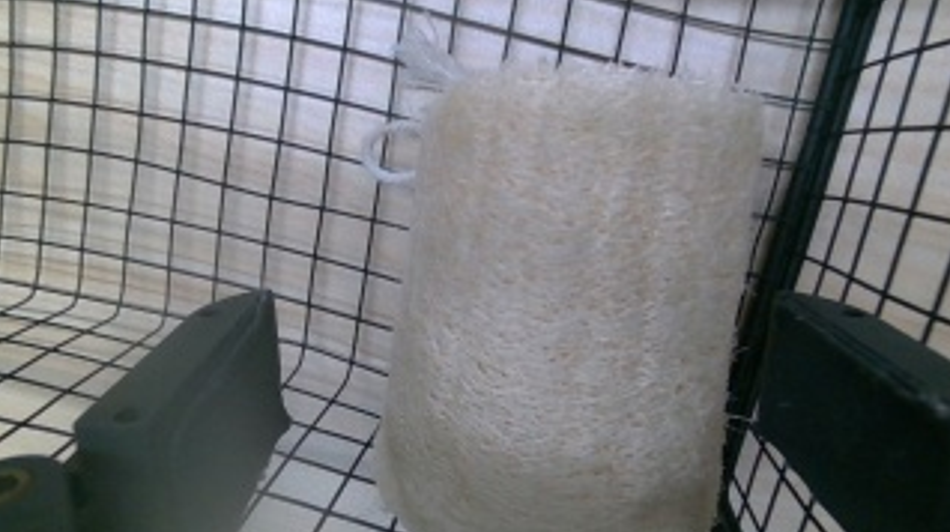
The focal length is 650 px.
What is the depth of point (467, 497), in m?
0.102
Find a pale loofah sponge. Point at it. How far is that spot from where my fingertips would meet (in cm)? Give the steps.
Where the fingertips would meet: at (513, 324), depth ≈ 11.2 cm
Pale loofah sponge: at (548, 449), depth ≈ 9.8 cm
Forward = object depth - fingertip depth = 9.8 - 11.2 = -1.4 cm
Right of the fingertips ≈ 0.4 cm
Down from the fingertips ≈ 1.8 cm
Straight-line distance = sqrt(forward^2 + right^2 + down^2) = sqrt((-1.4)^2 + 0.4^2 + 1.8^2) = 2.3 cm
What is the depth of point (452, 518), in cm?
10.3
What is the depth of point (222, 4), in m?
0.158
